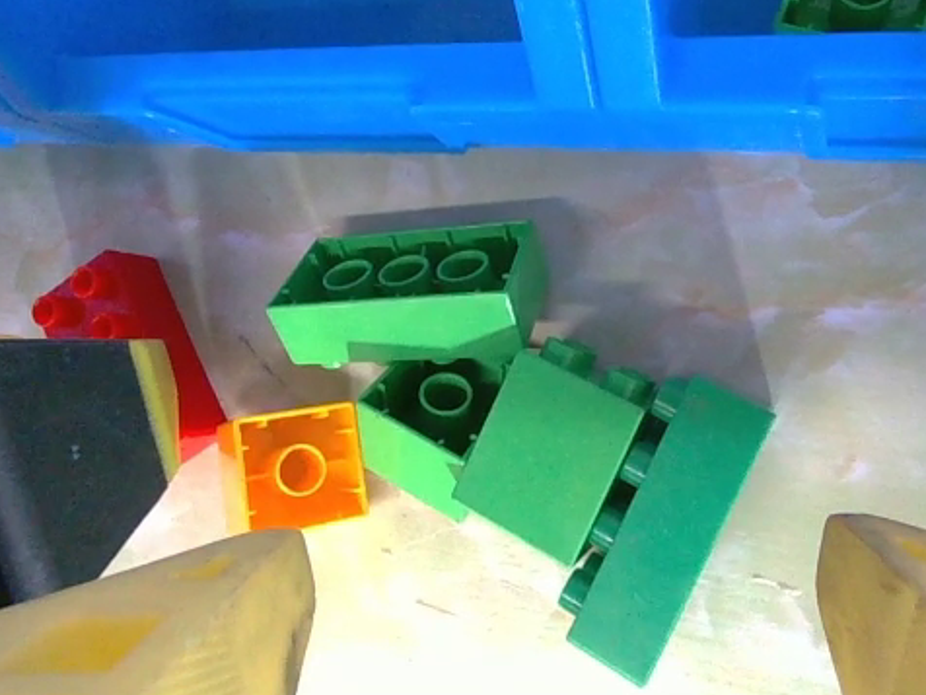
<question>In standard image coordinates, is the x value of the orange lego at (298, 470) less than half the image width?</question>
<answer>yes</answer>
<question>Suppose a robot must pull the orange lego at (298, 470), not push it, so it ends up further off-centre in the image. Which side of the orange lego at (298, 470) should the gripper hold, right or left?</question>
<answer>left</answer>
